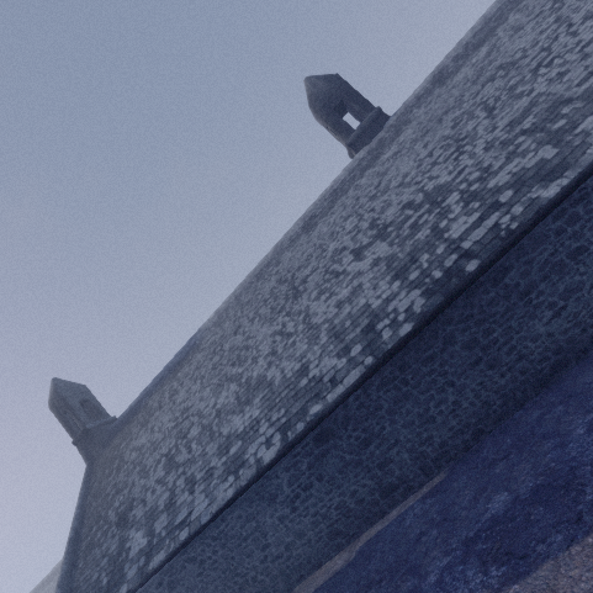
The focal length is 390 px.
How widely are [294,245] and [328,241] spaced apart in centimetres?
227

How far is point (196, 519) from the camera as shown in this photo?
10.8 m

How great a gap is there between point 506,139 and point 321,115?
833cm

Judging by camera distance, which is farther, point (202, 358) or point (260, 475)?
point (202, 358)

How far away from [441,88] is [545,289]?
976 cm

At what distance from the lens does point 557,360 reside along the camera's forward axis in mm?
8445

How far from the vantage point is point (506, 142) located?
10550 millimetres

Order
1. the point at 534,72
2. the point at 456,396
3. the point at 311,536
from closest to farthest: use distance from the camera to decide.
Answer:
the point at 456,396 → the point at 311,536 → the point at 534,72

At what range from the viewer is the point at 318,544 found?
978 centimetres

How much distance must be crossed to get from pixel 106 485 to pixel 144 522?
15.2ft

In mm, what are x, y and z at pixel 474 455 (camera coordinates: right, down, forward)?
(3899, 3506, 8441)

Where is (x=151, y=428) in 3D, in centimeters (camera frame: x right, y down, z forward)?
(-604, 551, 1599)

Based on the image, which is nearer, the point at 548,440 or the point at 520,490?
the point at 520,490

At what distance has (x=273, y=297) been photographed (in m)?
14.9

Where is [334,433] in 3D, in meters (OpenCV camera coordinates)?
(0.97, 3.48, 9.75)

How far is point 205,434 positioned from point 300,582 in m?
5.24

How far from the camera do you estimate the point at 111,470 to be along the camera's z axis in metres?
16.5

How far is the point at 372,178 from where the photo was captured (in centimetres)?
1478

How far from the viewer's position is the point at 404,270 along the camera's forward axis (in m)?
10.4

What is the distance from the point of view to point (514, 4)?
14.4m

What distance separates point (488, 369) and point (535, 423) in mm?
1545

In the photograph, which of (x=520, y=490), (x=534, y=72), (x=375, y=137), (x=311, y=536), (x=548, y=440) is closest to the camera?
(x=520, y=490)

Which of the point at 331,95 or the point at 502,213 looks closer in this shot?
the point at 502,213
